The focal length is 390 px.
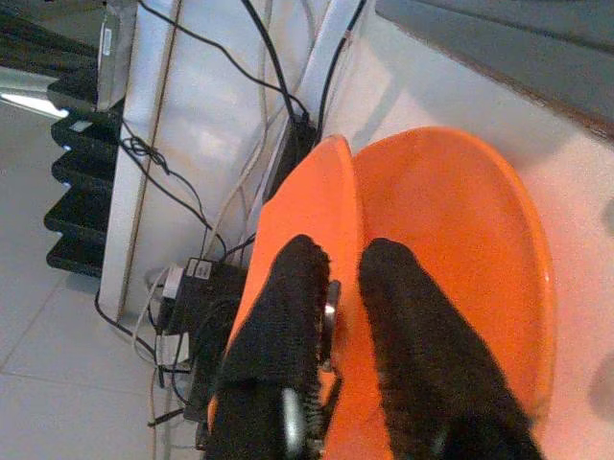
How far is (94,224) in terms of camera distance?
2.141 feet

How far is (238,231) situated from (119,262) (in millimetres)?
210

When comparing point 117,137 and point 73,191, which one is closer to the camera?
point 117,137

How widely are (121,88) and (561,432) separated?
1.699ft

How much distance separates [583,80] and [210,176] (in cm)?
50.5

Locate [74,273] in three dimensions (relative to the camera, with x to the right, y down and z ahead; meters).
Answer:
(-0.468, 0.084, 0.766)

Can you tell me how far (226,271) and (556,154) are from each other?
53.6 cm

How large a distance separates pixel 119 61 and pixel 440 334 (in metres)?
0.49

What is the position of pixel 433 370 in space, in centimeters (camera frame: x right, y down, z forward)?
(1.9, 2.2, 6.1)

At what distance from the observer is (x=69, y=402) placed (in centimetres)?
59.1

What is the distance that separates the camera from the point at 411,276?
0.258ft

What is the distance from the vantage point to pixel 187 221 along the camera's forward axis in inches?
24.37

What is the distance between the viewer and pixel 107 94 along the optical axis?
443mm

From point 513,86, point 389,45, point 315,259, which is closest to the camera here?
point 315,259

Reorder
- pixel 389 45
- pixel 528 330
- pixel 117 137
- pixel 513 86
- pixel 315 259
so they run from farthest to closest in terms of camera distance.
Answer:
pixel 117 137
pixel 389 45
pixel 513 86
pixel 528 330
pixel 315 259

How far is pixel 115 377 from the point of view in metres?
0.64

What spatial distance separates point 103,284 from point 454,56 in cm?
66.1

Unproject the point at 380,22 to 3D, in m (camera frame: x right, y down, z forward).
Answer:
(0.069, -0.203, 0.371)

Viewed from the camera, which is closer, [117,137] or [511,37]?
[511,37]

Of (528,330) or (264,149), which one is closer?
(528,330)

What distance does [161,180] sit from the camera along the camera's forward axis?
57.0cm

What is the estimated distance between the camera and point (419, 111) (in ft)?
0.81

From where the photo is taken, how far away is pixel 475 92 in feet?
0.63
